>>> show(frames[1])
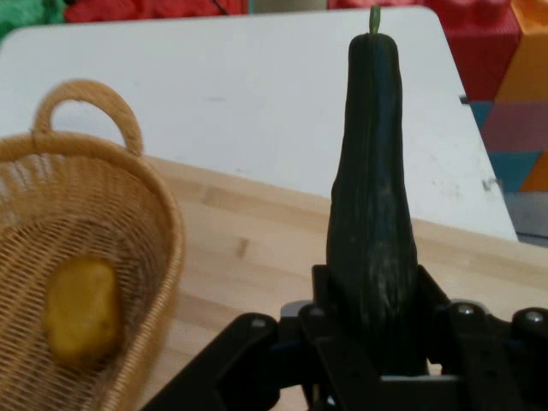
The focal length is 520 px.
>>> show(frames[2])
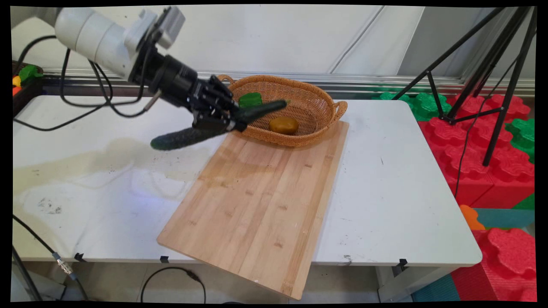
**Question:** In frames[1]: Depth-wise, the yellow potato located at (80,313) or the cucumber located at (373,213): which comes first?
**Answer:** cucumber

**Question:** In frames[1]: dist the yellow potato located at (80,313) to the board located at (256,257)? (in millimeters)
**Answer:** 161

